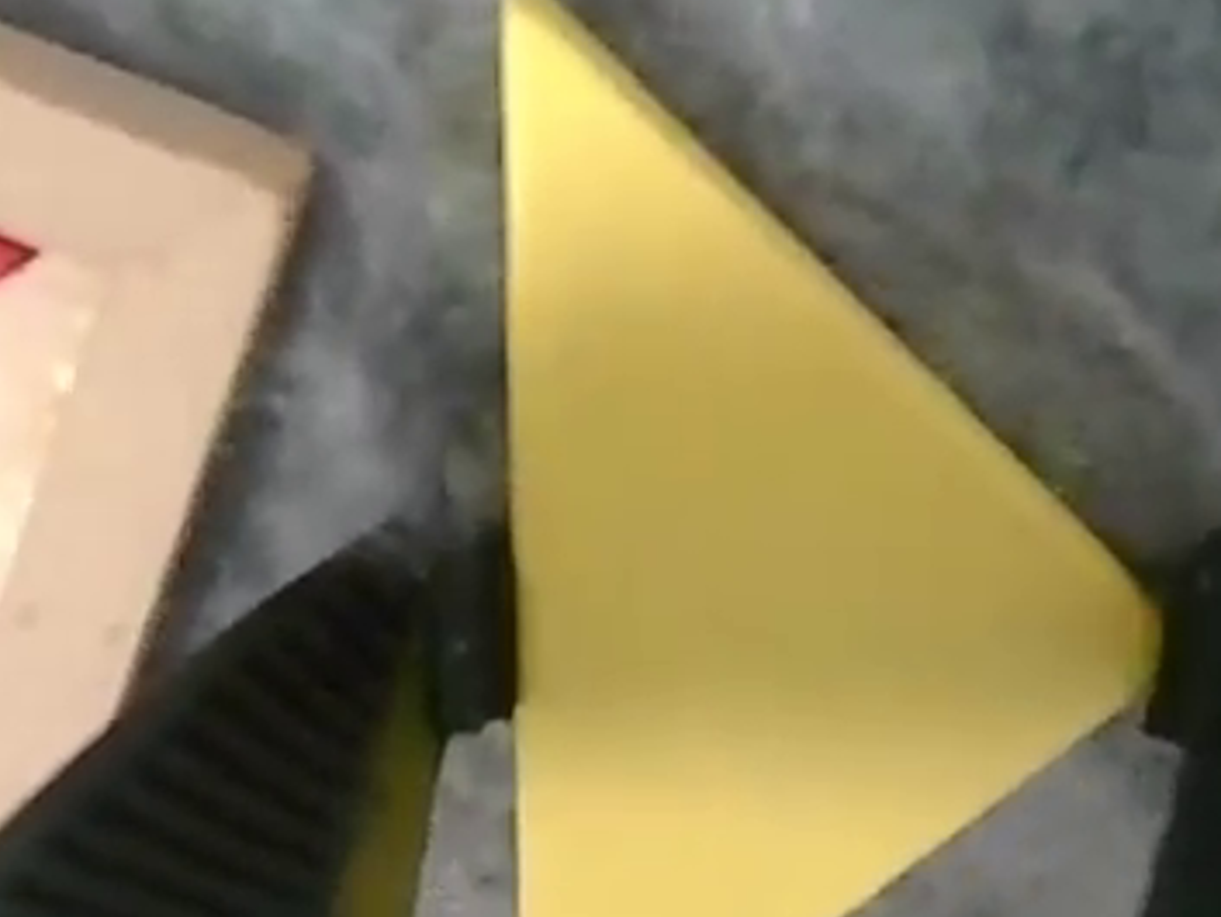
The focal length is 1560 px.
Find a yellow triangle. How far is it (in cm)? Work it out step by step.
Position in the image: (818, 621)
Edge pixels: (516, 545), (1086, 534)
Size in the image = sqrt((1086 - 516)**2 + (545 - 534)**2) = 570 px
True size ~ 4.0 cm
Depth = focal length * true size / size in the image = 1560 * 4.0 / 570 = 10.9 cm
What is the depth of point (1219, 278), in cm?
10.7
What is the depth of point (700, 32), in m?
0.10
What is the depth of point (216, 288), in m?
0.10
